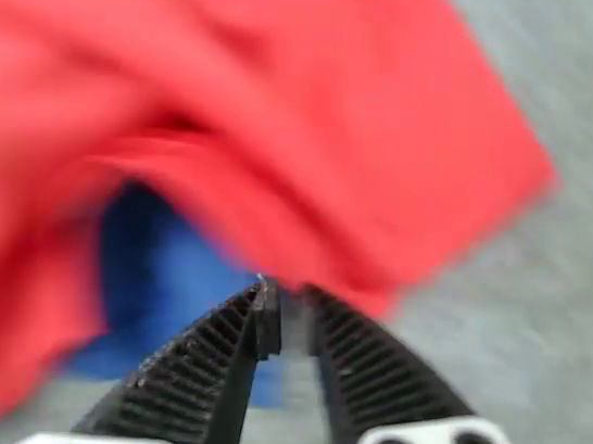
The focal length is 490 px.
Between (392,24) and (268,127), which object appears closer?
(268,127)

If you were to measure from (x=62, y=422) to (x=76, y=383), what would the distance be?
0.057 feet

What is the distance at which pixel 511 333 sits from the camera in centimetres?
20.3

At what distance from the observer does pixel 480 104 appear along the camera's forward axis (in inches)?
7.42

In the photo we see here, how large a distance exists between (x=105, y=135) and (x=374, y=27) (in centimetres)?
10.4

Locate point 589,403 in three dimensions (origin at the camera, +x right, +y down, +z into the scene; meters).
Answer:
(0.123, 0.076, 0.209)

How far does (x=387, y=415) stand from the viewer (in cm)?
8.3

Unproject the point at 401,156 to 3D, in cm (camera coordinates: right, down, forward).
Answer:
(4.0, -2.5, 19.0)

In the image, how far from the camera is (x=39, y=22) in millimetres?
158

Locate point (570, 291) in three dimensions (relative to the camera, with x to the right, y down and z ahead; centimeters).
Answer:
(11.2, 2.8, 20.3)

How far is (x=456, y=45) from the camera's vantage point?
187 millimetres

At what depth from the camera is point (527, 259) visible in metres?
0.200

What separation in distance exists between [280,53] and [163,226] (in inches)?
2.94

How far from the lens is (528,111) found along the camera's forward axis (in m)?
0.193

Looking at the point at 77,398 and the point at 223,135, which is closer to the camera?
the point at 223,135

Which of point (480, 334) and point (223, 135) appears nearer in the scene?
point (223, 135)

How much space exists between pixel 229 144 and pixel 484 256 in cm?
11.1

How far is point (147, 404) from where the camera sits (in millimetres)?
87

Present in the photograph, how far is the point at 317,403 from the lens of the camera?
20.2 cm

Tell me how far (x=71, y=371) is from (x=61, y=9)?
12.9cm

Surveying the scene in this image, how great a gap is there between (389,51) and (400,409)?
0.462 ft
